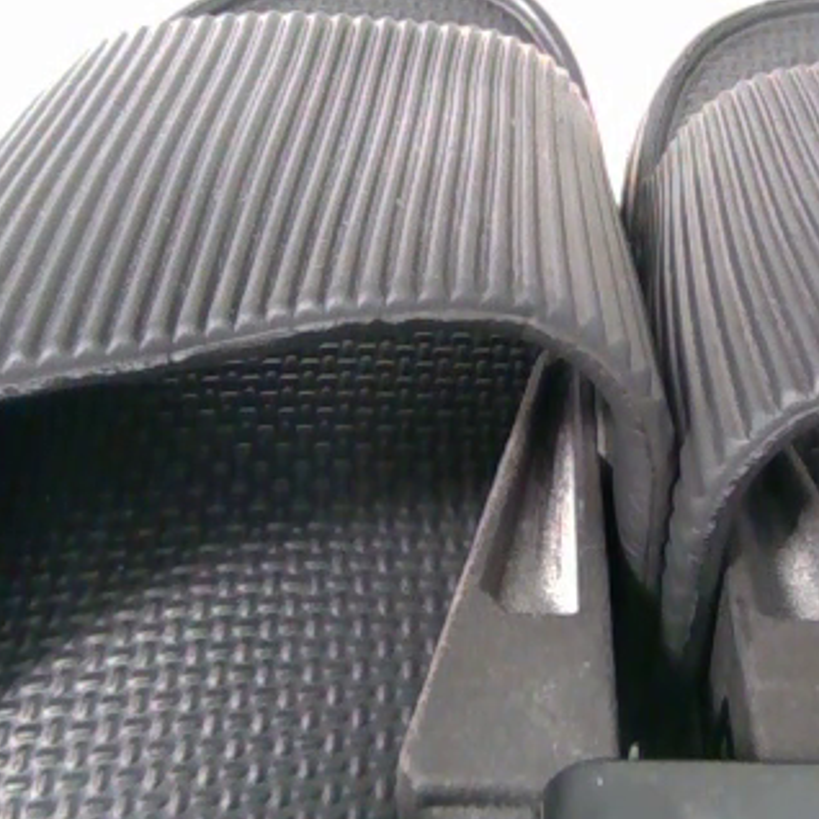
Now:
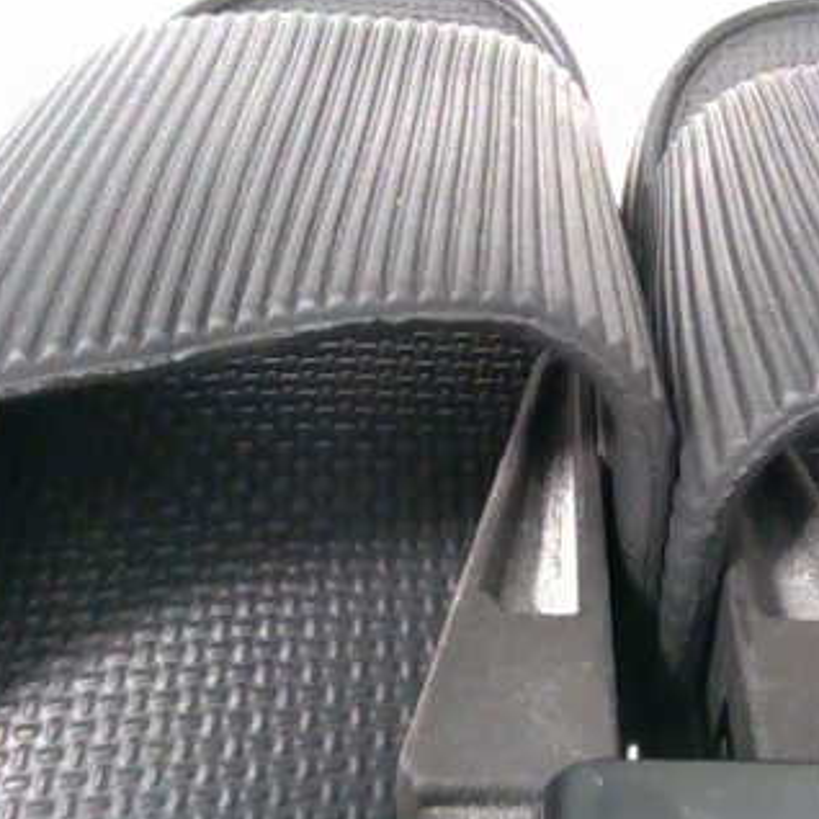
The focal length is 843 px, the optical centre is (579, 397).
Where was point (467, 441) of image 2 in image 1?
moved
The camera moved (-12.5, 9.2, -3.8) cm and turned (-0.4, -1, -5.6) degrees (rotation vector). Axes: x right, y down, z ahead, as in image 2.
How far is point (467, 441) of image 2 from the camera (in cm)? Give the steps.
Match in image 1: it moved, so can't triangulate
Depth ≈ 11.1 cm
